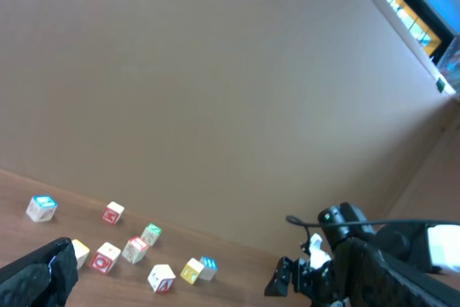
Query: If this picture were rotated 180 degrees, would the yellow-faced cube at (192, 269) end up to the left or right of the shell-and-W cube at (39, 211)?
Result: Left
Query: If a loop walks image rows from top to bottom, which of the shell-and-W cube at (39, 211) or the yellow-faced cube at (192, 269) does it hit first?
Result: The shell-and-W cube
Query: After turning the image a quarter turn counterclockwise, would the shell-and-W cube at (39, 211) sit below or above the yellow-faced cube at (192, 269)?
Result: Below
